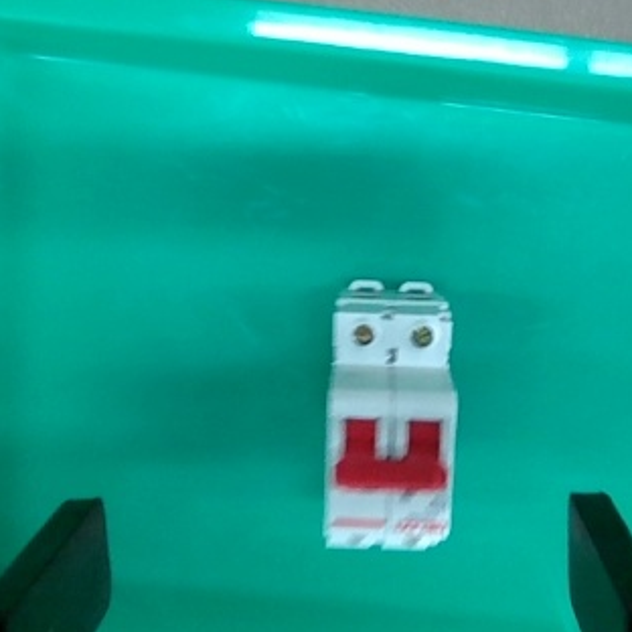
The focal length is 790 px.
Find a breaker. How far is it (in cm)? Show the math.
Position in the image: (389, 444)
Opposite edges: (329, 413), (455, 417)
Apparent size = sqrt((455 - 329)**2 + (417 - 413)**2) = 126 px
Real size ~ 3.5 cm
Distance from the camera = focal length * real size / apparent size = 790 * 3.5 / 126 = 21.9 cm
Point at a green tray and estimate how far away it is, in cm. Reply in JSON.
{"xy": [43, 244], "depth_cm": 27.5}
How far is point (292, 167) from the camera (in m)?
0.273
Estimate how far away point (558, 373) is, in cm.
28.6
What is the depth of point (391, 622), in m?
0.299
